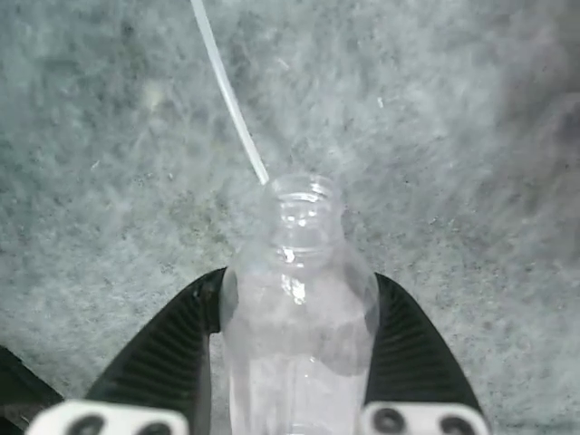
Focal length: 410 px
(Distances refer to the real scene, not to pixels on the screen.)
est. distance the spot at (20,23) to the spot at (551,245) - 20.3 cm.
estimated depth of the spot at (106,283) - 17.8 cm.
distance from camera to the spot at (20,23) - 12.6 cm.
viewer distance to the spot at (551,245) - 16.3 cm.
